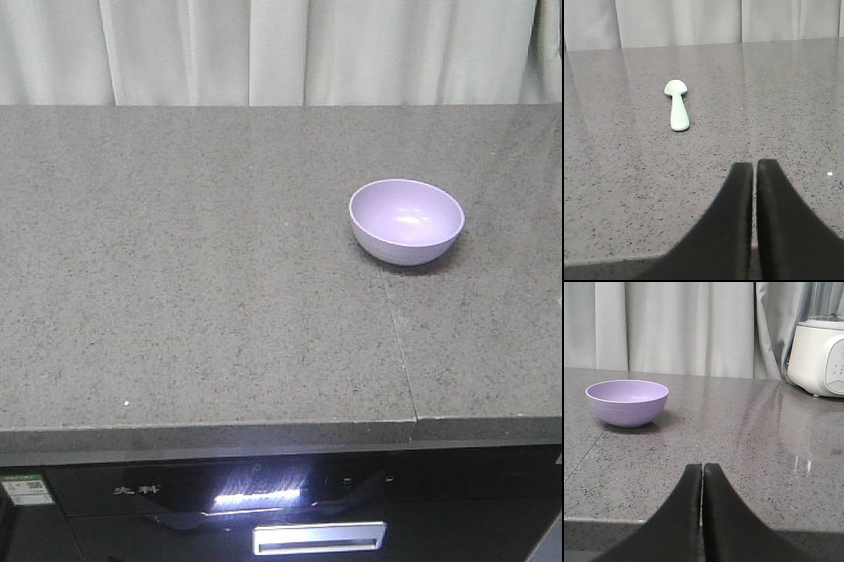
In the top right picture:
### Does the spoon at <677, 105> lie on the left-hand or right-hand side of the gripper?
left

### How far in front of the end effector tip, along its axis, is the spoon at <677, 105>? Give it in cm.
roughly 34.7 centimeters

